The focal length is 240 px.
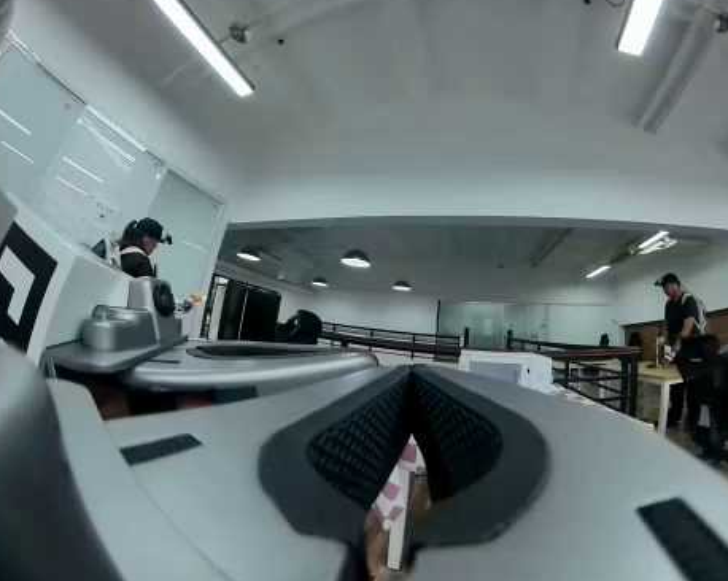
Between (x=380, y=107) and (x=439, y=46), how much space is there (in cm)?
111.7

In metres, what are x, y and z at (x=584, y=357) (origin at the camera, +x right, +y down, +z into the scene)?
(1.736, 0.630, 1.448)

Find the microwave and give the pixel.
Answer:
(507, 369)

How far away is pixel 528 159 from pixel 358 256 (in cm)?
304.8

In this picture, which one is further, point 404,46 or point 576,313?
point 576,313

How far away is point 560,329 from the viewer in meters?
4.921

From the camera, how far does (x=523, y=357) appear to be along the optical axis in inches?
40.16

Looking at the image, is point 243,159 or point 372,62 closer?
point 372,62

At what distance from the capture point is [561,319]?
4929 millimetres

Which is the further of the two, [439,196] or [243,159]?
[243,159]

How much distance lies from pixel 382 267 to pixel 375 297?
896mm

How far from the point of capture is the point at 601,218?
1421mm

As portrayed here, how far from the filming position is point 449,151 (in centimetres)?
214.8

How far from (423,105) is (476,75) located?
73.6cm

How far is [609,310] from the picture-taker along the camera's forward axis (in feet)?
14.229

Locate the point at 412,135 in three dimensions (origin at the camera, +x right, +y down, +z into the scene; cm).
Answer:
(49.9, -176.9, 235.8)

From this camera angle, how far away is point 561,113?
1641mm

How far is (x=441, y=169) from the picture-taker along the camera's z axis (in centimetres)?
215.0
